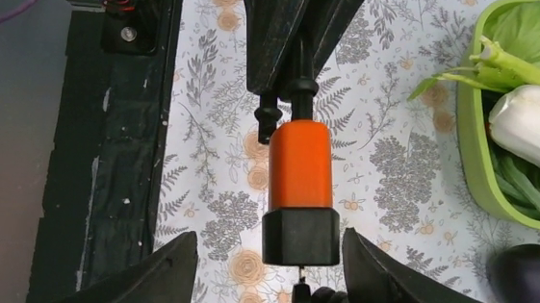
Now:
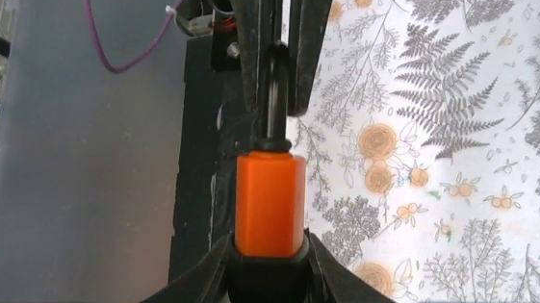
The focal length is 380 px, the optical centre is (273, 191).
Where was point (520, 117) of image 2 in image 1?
[367, 142]
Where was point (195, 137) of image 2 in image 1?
[77, 115]
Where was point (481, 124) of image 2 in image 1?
[341, 143]
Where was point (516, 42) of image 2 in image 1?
[368, 84]
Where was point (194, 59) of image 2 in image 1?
[81, 33]
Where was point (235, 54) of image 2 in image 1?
[131, 38]
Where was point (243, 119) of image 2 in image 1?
[132, 106]
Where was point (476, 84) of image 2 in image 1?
[340, 110]
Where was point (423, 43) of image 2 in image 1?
hidden
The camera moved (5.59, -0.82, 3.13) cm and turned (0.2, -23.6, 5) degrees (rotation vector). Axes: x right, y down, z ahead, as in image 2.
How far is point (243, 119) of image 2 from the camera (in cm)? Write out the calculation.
In image 1: (132, 106)
Lens distortion: small
Without the rotation = (132, 106) rotated by (-0.2, 23.6, -5) degrees = (288, 118)
Parallax in x = 288 − 243 = 45 px
Pixels from centre = 288 − 273 = 15 px
Depth = (focal length × move right − pixels from centre × move ahead) / parallax = (380 × 5.59 − 15 × 3.13) / 45 = (2124.2 − 46.95) / 45 = 2077.25 / 45 = 46.2 cm
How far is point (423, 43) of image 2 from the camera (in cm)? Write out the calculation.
In image 1: hidden, so can't triangulate
Depth by eye ≈ 40.3 cm
